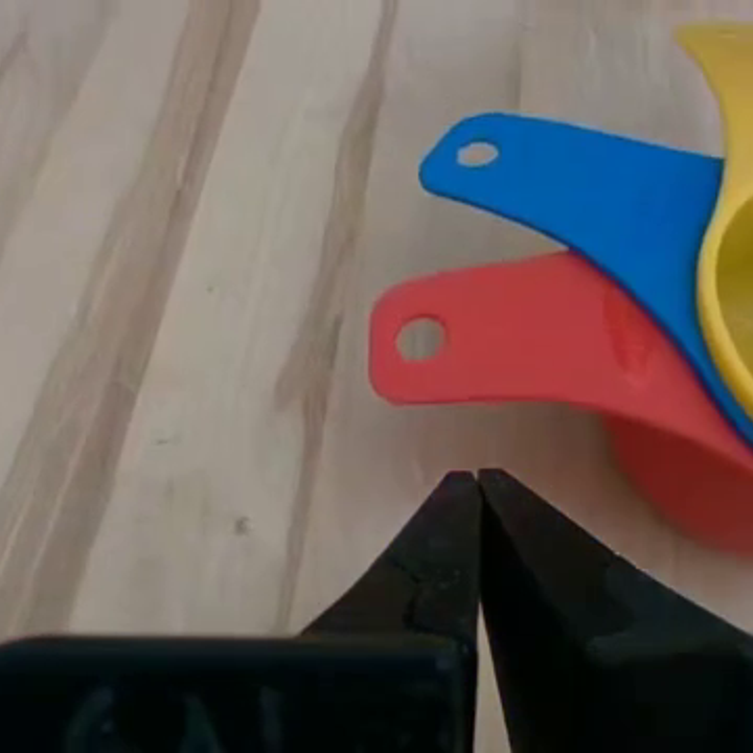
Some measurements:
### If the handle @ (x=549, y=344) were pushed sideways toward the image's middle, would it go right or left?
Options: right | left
left

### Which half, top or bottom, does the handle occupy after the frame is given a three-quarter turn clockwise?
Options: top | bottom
top

